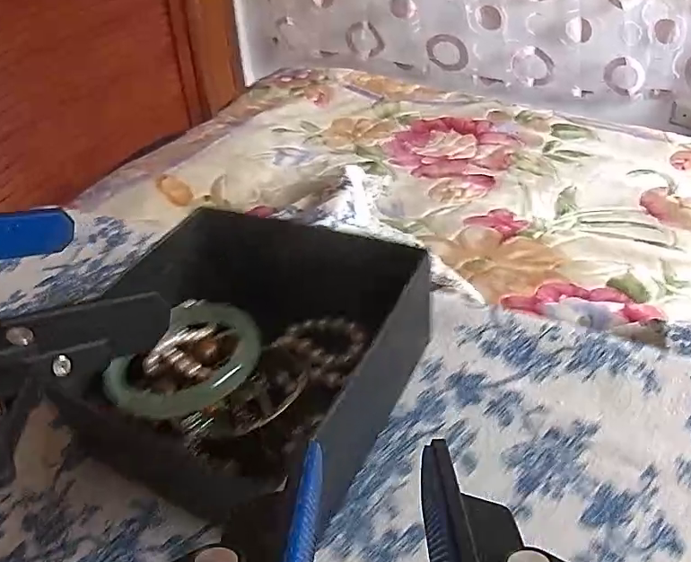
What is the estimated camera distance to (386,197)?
0.948 metres

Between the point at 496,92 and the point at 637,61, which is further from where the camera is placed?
the point at 496,92

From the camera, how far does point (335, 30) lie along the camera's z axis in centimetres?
204.4

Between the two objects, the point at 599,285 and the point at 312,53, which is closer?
the point at 599,285

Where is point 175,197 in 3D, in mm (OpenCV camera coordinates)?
(-292, -146, 914)

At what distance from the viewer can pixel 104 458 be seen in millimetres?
216

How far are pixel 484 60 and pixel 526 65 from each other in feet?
0.516

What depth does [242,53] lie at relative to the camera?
7.410 feet

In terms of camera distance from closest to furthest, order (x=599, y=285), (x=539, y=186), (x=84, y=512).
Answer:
1. (x=84, y=512)
2. (x=599, y=285)
3. (x=539, y=186)

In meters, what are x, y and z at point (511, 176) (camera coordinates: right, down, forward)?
(0.304, -0.197, 0.982)

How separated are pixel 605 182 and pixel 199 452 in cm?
96.3

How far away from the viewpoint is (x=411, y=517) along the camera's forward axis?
19.4 centimetres

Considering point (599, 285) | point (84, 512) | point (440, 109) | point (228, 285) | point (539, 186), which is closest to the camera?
point (84, 512)

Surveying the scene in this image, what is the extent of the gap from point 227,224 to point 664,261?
0.719m

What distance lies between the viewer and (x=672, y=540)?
0.167m

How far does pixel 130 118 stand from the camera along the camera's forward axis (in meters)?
1.160

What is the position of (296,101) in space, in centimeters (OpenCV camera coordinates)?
(-11.8, -42.4, 126.1)

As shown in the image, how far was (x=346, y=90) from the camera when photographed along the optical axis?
1318 mm

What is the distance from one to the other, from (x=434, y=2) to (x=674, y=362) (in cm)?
190.8

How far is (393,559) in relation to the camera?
18.1 centimetres

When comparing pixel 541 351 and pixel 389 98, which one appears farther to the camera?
pixel 389 98

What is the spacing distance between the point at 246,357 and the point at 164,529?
80 millimetres

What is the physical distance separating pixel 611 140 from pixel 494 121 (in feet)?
0.866
